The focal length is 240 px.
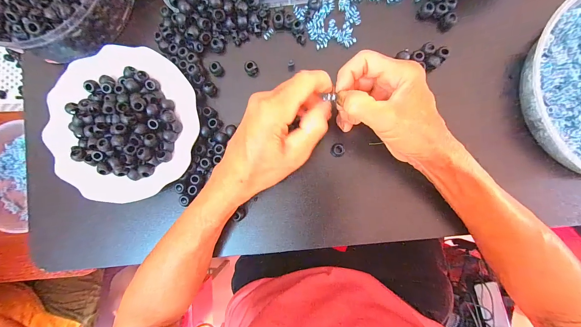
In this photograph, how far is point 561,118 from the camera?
257mm

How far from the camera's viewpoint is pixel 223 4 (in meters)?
0.290

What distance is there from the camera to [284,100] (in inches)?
7.76

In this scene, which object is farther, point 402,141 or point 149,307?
point 149,307

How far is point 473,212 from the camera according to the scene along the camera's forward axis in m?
0.238

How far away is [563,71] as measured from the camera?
258mm

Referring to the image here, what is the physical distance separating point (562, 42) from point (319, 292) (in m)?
0.409

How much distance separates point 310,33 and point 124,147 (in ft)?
0.839

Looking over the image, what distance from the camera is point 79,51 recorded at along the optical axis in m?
0.311

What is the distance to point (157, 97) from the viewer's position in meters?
0.291

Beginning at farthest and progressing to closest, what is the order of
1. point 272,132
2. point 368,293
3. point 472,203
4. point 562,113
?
point 368,293 > point 562,113 > point 472,203 > point 272,132

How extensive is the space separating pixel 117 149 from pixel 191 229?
0.427 ft

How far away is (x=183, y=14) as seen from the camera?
11.23 inches

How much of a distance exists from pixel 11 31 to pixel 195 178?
245 mm

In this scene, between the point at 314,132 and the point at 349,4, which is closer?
the point at 314,132

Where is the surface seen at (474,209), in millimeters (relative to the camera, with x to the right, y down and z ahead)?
(178, 45, 235)

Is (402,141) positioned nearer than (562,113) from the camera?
Yes

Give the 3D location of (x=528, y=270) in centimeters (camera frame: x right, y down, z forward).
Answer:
(22.5, 10.1, 23.1)

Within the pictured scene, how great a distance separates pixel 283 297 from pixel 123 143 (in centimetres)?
27.9

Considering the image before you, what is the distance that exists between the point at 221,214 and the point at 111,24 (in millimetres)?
286

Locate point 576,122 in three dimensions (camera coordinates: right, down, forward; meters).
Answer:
(0.300, -0.043, 0.256)

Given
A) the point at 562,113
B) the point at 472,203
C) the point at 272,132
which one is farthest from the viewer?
the point at 562,113

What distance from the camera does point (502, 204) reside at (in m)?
0.221
